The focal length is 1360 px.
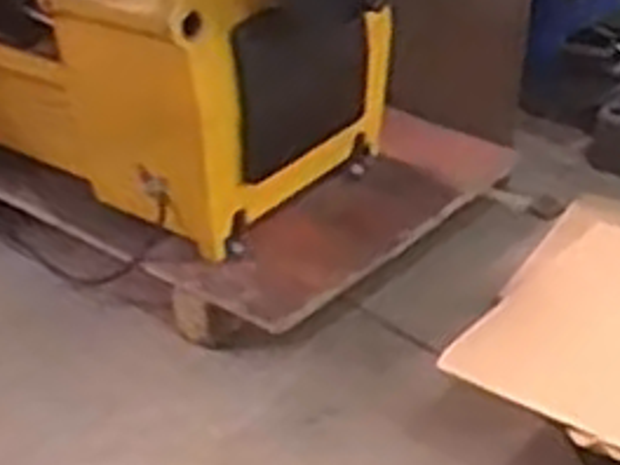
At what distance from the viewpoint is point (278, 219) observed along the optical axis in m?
1.494

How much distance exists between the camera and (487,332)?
4.255 ft

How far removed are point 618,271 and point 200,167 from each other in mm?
431

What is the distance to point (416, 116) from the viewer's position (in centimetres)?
161.3

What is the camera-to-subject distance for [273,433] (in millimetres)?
1375

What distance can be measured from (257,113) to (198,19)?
0.476ft

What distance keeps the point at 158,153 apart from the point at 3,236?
0.312 metres

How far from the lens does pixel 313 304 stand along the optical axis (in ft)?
4.756

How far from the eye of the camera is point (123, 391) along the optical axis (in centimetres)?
142.6

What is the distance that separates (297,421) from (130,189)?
329 mm

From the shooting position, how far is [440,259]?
1621mm

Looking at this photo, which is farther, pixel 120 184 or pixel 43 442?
pixel 120 184

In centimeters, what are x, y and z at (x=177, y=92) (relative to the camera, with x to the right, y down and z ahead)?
(-12.5, -13.3, 132.2)

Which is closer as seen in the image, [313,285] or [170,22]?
[170,22]

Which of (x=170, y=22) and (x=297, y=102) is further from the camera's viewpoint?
(x=297, y=102)

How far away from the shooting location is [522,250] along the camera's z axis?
164.7cm

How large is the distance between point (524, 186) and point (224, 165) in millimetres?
418

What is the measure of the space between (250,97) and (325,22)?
0.111 metres

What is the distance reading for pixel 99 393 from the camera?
4.696ft

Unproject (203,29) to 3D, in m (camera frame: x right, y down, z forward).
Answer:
(-0.101, -0.194, 1.320)

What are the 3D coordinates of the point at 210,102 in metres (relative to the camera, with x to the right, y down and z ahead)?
(-0.096, -0.126, 1.339)
